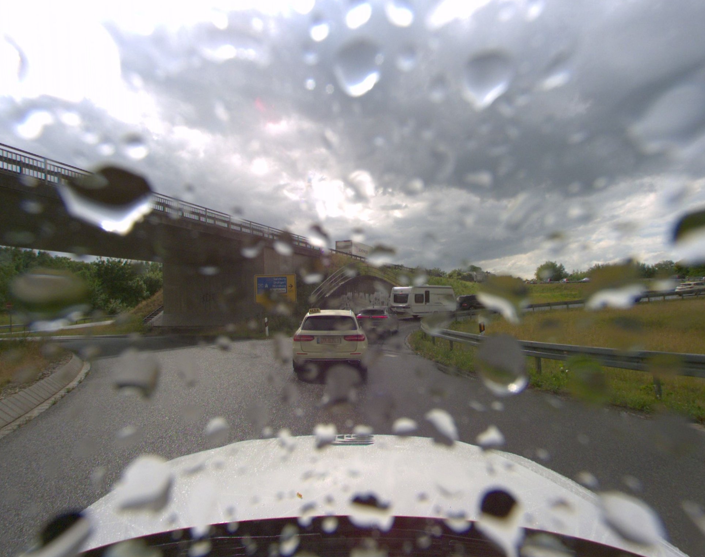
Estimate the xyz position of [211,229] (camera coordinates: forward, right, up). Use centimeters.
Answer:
(2221, -889, 301)

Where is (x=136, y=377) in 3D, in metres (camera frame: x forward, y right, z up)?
(7.68, -4.89, -2.19)

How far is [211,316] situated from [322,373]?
77.0 feet

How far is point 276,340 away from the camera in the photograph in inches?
663

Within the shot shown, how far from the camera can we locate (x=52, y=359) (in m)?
8.50

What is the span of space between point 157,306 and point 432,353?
3064cm

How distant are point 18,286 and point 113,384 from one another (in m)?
63.4

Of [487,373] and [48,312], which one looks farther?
[48,312]

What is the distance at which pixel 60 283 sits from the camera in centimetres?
5265

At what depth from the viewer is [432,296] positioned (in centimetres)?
2822

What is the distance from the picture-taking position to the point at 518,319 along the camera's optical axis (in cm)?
2392

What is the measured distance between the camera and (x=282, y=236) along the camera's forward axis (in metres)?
29.5

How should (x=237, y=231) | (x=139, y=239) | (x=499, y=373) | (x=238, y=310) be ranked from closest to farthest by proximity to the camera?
(x=499, y=373) → (x=139, y=239) → (x=237, y=231) → (x=238, y=310)

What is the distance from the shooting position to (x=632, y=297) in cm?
3394

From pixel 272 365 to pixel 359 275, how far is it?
72.7ft

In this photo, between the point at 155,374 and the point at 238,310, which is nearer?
the point at 155,374

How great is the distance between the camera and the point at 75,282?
62426mm

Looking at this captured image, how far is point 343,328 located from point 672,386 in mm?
6525

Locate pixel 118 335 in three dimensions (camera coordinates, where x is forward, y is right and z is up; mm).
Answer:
(26267, -18002, -4332)

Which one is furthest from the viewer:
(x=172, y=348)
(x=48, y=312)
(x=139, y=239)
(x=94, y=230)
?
(x=48, y=312)

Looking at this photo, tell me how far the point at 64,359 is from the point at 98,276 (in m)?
77.9

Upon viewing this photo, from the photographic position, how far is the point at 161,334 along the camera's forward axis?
27.4 m

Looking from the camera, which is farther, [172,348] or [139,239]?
[139,239]
